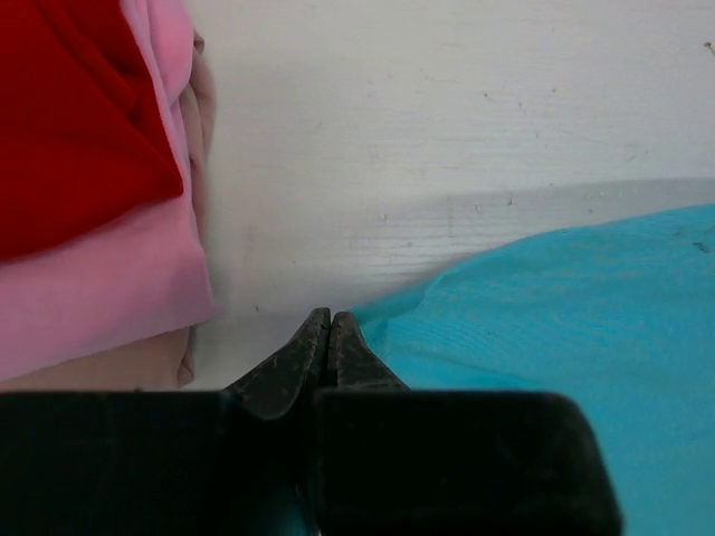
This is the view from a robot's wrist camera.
distance camera to pixel <690, 333> - 0.202 meters
pixel <45, 61> or pixel <270, 283> farther away - Pixel <270, 283>
pixel <327, 67> range from camera - 0.238 meters
